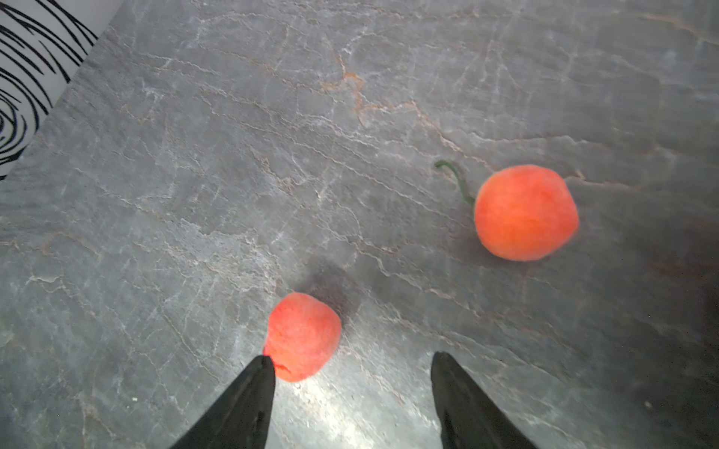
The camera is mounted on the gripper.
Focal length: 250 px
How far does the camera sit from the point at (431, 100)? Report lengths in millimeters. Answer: about 164 millimeters
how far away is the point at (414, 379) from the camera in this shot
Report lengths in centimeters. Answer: about 14.3 centimeters
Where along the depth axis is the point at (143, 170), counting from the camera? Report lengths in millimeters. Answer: about 217 millimeters
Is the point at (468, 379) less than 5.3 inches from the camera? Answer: yes
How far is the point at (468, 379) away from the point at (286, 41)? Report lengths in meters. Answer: about 0.234 meters
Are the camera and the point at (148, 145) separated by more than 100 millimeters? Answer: yes
